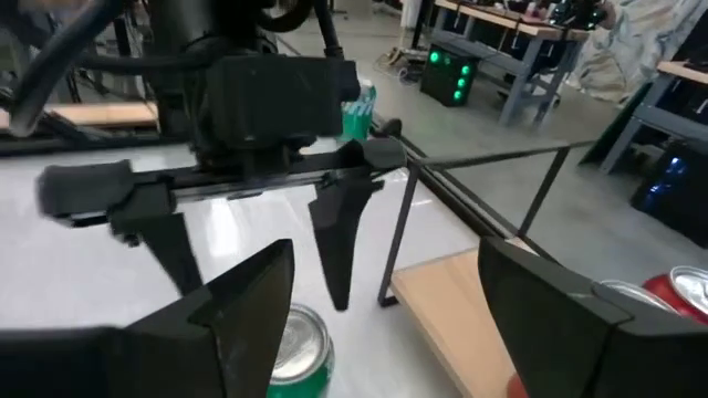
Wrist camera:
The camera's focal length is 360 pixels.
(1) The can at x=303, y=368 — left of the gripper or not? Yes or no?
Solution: Yes.
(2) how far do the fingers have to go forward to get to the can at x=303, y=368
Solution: 5.9 centimetres in the pointing direction.
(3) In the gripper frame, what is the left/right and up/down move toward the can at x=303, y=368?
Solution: It's 3.8 centimetres left and 10.6 centimetres down in the gripper's frame.
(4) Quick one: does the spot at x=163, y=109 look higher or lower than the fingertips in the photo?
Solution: In the photo, the spot at x=163, y=109 appears higher than the fingertips.
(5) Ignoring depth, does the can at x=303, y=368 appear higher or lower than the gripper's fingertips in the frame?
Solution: In the frame, the can at x=303, y=368 appears lower than the gripper's fingertips.
